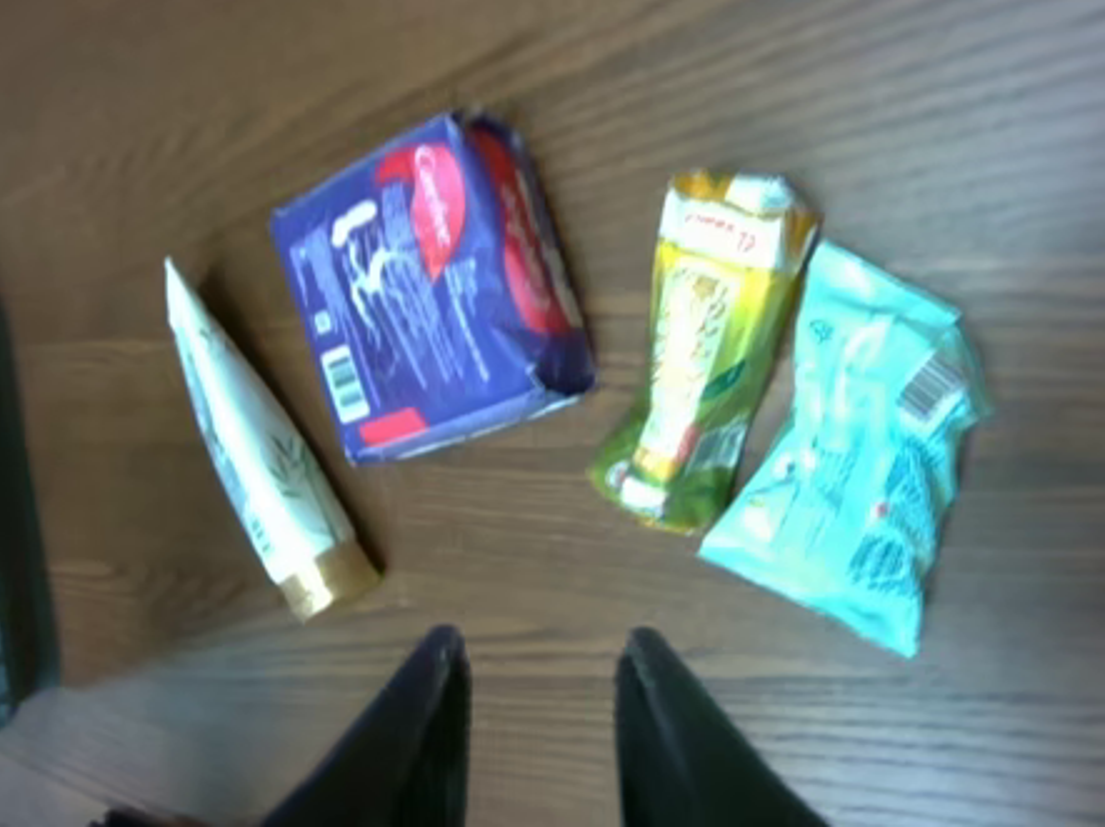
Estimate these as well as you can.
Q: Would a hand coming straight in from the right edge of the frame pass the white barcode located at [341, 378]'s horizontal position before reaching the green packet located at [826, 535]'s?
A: No.
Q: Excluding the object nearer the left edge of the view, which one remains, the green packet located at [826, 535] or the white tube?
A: The green packet.
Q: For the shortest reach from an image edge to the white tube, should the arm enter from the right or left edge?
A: Left.
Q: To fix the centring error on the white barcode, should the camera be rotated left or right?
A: Left.
